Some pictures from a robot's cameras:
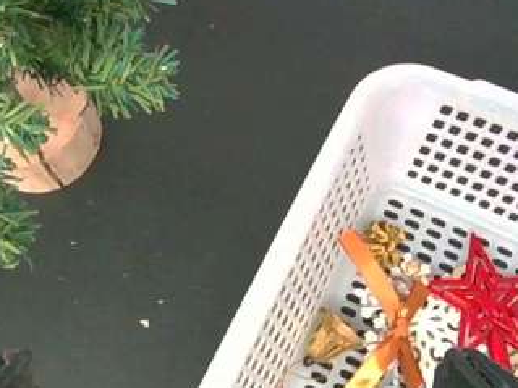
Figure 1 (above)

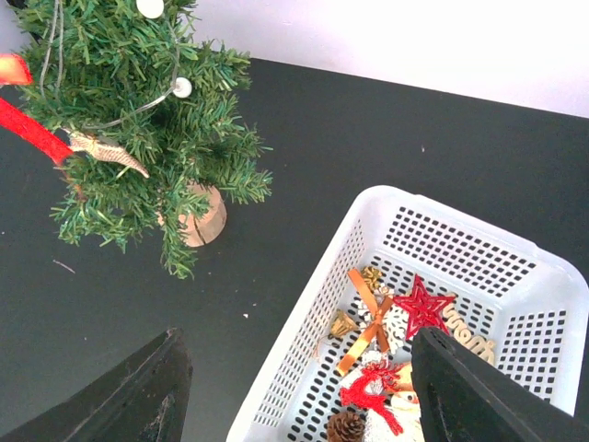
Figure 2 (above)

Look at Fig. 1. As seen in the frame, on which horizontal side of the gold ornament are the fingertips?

Left

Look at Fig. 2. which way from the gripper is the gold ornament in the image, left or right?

Left

